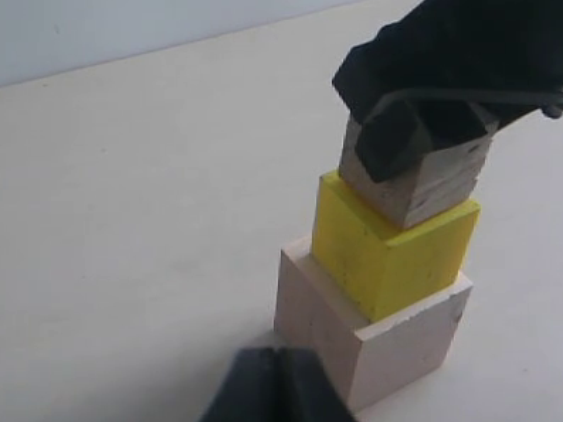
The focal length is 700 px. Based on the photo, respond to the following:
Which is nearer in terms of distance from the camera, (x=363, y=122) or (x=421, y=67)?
(x=421, y=67)

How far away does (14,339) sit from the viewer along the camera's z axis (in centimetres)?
44.1

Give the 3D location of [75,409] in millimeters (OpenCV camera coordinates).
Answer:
(-120, 117, 409)

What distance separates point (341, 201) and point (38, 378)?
218 millimetres

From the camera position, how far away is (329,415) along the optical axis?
3.61 inches

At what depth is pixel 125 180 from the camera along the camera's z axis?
0.556 meters

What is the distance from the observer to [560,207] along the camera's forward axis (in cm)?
56.9

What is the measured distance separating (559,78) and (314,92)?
1.360 ft

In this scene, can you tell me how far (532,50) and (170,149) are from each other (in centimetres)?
38.1

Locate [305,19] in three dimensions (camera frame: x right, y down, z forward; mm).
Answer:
(26, -211, 768)

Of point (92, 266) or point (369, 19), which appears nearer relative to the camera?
point (92, 266)

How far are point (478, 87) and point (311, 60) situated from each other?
454 millimetres

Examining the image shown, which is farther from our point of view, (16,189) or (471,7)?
(16,189)

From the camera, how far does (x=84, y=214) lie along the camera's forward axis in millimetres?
525

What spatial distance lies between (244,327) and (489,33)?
26.5 cm

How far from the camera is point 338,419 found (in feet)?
0.297

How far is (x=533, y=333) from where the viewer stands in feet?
1.555

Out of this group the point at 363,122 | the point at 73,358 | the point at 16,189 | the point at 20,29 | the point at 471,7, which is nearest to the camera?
the point at 471,7

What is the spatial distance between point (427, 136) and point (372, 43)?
46 mm

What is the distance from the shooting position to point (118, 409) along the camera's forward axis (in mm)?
411

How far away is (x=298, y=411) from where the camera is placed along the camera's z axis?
0.093m

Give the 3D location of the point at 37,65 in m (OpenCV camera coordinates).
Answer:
(-0.224, -0.134, 0.644)

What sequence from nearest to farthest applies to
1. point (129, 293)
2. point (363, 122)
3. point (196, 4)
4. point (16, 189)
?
1. point (363, 122)
2. point (129, 293)
3. point (16, 189)
4. point (196, 4)
